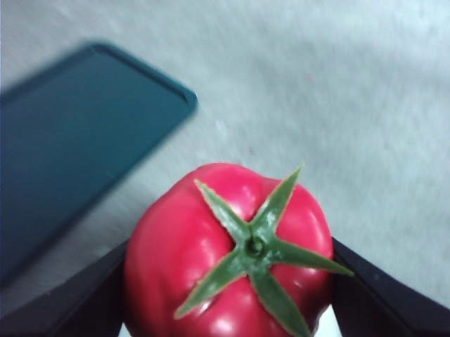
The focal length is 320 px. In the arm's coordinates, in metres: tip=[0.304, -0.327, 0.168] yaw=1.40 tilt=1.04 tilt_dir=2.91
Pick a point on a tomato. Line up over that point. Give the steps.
Tomato: at (202, 279)
Where the gripper would land: (232, 245)
Offset right in the image ≈ -0.012 m
Offset up in the image ≈ -0.024 m
Image right, in the arm's axes = (cos(yaw), sin(yaw)) = (cos(1.40), sin(1.40)) = (0.170, 0.985)
Image up, in the arm's axes = (-sin(yaw), cos(yaw)) = (-0.985, 0.170)
Move = offset right · image right + offset up · image up = -0.012 · (0.170, 0.985) + (-0.024) · (-0.985, 0.170) = (0.022, -0.016) m
Target = tip + move = (0.304, -0.327) + (0.022, -0.016) = (0.326, -0.343) m
Length of the move = √(0.022² + (-0.016)²) = 0.027 m
Already lined up (within 0.02 m)? 0.027 ≥ 0.02, so no
